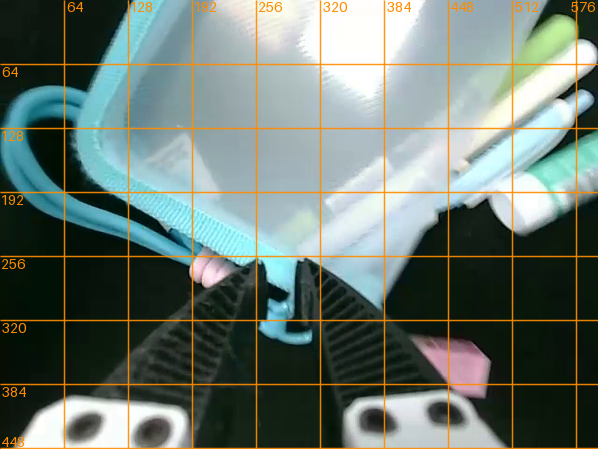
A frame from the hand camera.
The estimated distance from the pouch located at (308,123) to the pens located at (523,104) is 81 millimeters.
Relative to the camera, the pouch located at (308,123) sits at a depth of 168 millimeters.
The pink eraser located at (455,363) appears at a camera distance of 160 millimeters.
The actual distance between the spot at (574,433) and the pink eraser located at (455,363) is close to 67 millimeters.
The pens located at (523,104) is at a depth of 160 millimeters.
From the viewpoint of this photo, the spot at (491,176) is 161 millimeters away.
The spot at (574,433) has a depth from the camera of 175 millimeters.
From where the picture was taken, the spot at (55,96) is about 161 millimeters away.
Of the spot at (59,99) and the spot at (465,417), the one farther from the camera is the spot at (59,99).
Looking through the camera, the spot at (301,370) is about 177 millimeters away.
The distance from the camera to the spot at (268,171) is 169 millimeters.
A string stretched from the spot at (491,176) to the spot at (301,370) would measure 108 millimeters.
